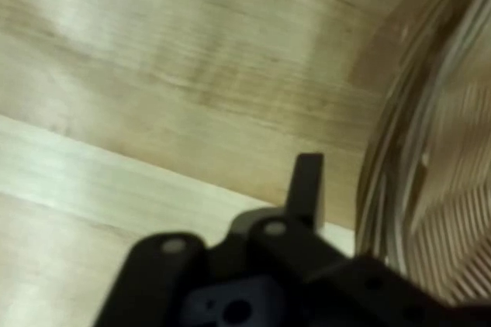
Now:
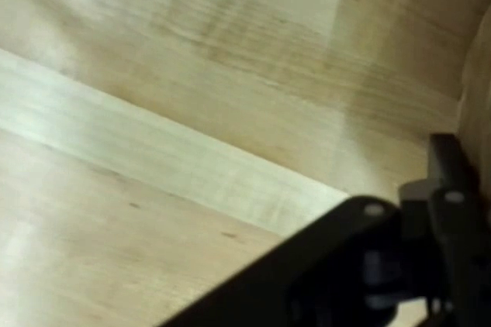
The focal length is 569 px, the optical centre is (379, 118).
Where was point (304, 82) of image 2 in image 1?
[301, 120]
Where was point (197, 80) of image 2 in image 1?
[190, 127]
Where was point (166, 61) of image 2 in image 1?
[157, 110]
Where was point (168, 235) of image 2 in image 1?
hidden
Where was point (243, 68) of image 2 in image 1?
[237, 111]
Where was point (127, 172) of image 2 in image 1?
[126, 225]
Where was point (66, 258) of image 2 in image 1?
[70, 317]
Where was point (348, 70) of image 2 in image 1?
[346, 104]
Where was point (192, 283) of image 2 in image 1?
out of view
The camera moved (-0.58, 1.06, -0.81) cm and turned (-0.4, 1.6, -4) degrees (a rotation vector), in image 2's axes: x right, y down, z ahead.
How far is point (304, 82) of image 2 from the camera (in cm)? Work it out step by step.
In image 1: (301, 120)
Lens distortion: small
With the camera's turn undone = (301, 120) rotated by (0.4, -1.6, 4) degrees = (285, 110)
Parallax in y = 110 − 82 = 28 px
Pixels from centre = 110 − 118 = -8 px
Depth = (focal length × move down − pixels from centre × move ahead) / parallax = (569 × 1.06 − (-8) × (-0.81)) / 28 = (603.14 − 6.48) / 28 = 596.66 / 28 = 21.3 cm
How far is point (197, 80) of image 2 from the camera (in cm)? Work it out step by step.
In image 1: (190, 127)
Lens distortion: small
With the camera's turn undone = (190, 127) rotated by (0.4, -1.6, 4) degrees = (172, 109)
Parallax in y = 109 − 80 = 29 px
Pixels from centre = 109 − 118 = -9 px
Depth = (focal length × move down − pixels from centre × move ahead) / parallax = (569 × 1.06 − (-9) × (-0.81)) / 29 = (603.14 − 7.29) / 29 = 595.85 / 29 = 20.5 cm
